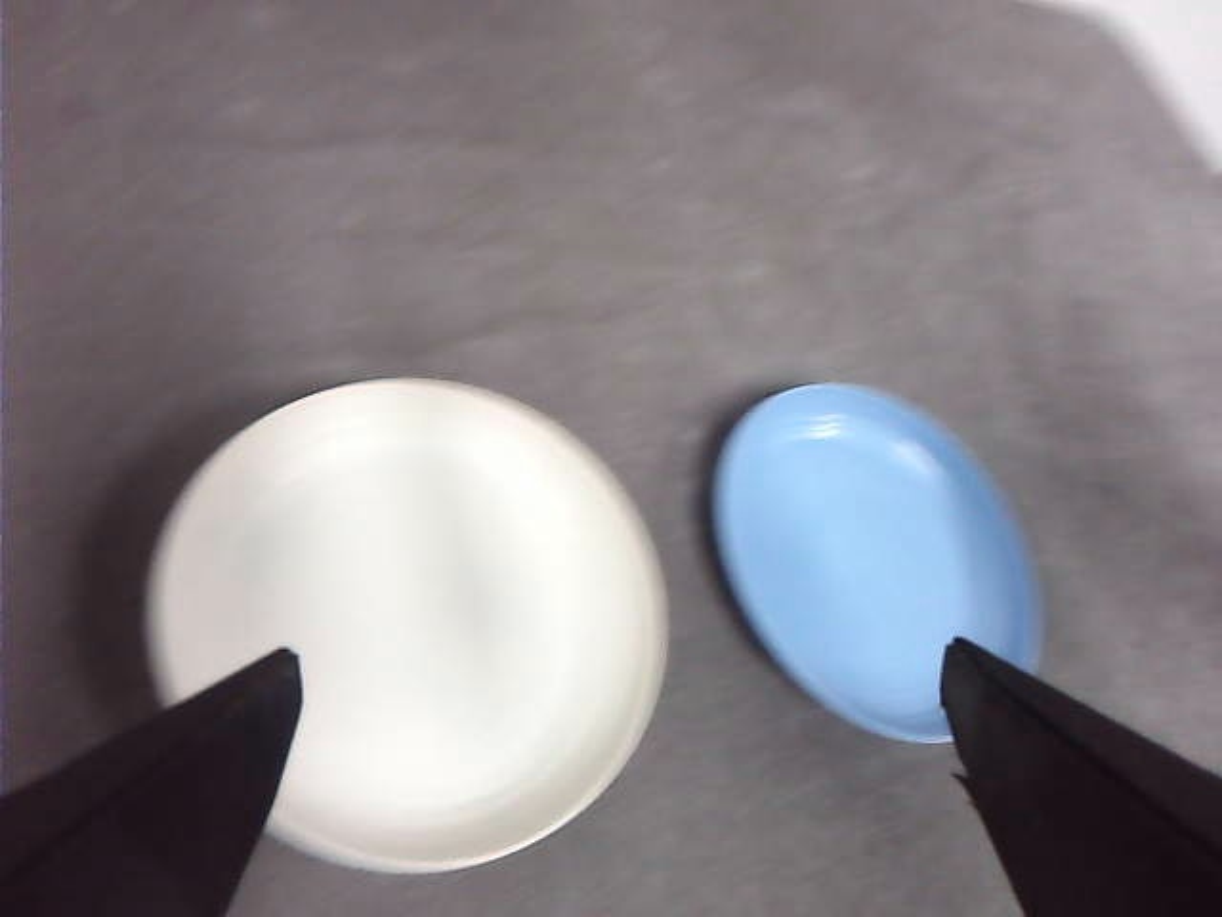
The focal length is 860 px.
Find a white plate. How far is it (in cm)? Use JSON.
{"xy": [417, 533], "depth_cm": 39.3}
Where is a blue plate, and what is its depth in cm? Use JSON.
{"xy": [871, 543], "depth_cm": 49.3}
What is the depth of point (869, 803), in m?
0.425
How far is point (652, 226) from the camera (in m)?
0.546
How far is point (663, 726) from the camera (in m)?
0.398
